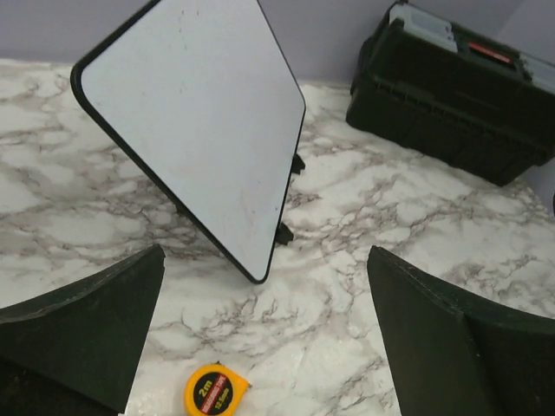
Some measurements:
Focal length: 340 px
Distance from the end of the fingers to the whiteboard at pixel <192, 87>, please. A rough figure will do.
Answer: Approx. 11 inches
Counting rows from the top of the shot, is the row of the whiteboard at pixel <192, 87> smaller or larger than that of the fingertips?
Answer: Smaller
